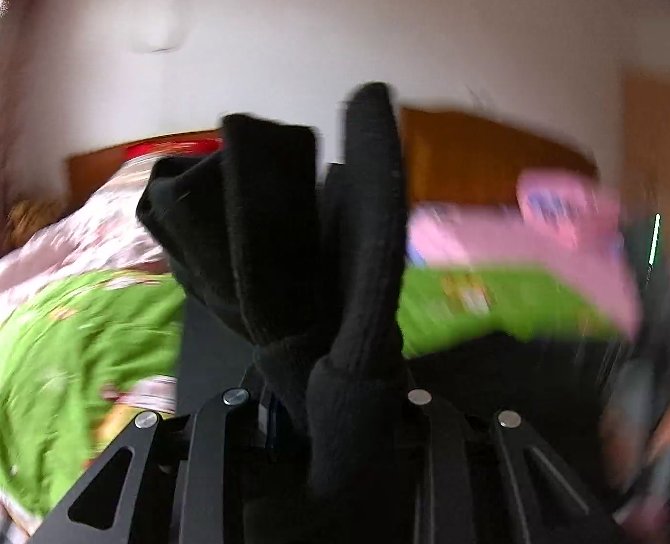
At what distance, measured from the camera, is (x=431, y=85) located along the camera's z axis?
1.398 m

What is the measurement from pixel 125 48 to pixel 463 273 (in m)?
2.026

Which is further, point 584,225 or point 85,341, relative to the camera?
point 584,225

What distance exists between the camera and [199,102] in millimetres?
1309

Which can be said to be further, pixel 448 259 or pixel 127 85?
pixel 127 85

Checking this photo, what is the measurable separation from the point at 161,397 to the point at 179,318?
148mm

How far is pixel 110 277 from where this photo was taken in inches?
17.15

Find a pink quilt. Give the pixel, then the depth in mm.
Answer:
(88, 229), 979 mm

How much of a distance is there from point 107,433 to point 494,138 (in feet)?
6.322

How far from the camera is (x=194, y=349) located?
0.314m

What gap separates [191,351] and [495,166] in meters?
1.735

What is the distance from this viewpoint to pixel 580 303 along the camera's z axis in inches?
18.10

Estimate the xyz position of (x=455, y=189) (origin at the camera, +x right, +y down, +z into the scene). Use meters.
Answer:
(0.654, -0.443, 1.492)

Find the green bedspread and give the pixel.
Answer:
[63, 336]

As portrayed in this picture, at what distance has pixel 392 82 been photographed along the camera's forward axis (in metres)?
1.382

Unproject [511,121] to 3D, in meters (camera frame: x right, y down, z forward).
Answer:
(1.144, -0.965, 1.511)

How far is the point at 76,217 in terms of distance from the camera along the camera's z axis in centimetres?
98.9

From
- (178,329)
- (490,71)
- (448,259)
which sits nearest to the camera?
(178,329)

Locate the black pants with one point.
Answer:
(355,248)

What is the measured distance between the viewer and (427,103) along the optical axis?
1.446 metres
